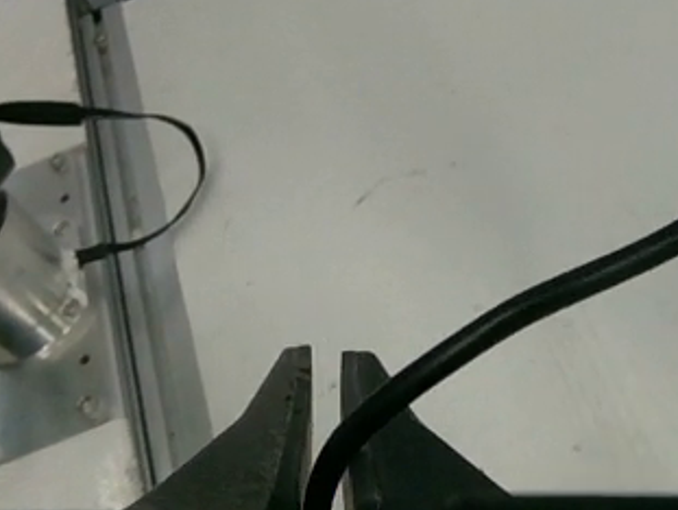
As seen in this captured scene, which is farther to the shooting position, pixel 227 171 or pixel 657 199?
pixel 227 171

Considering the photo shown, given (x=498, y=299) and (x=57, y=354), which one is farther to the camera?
(x=57, y=354)

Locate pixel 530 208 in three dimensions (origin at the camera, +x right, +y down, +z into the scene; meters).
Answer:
(0.101, -0.025, 0.453)

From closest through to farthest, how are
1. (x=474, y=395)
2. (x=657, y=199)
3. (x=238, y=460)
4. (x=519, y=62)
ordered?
1. (x=238, y=460)
2. (x=474, y=395)
3. (x=657, y=199)
4. (x=519, y=62)

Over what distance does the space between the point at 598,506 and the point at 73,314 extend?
0.465m

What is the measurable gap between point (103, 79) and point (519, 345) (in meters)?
0.352

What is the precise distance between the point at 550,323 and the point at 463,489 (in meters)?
0.340

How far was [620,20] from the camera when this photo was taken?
50.2cm

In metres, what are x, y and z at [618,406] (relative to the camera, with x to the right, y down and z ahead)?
(0.125, 0.068, 0.388)

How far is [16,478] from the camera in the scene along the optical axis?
0.441 meters

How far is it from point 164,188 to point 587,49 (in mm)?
266

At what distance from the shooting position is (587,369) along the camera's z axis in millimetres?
400

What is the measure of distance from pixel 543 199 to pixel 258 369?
174 mm

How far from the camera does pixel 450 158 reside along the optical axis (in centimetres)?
48.2

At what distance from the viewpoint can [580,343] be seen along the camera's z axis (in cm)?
40.8

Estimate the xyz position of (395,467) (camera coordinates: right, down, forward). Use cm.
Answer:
(0.6, 2.2, 9.1)

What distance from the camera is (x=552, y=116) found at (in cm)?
47.9

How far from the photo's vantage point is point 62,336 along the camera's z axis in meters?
0.469

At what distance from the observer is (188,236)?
502 millimetres

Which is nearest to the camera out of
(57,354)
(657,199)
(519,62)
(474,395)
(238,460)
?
(238,460)

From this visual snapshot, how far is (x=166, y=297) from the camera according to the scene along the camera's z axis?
1.589ft

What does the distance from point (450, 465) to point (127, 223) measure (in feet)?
1.472

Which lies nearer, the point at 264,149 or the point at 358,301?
the point at 358,301
